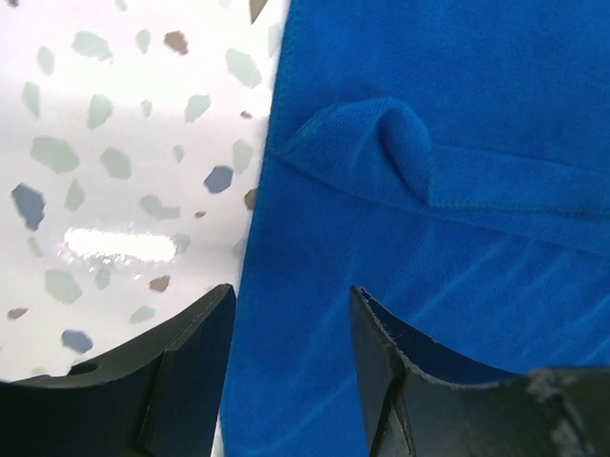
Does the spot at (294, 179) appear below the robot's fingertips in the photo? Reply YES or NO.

NO

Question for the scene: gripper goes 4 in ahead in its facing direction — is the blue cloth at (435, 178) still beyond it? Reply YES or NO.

NO

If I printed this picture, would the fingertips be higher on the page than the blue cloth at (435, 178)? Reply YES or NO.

NO

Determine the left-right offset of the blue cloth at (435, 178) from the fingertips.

right by 8 cm

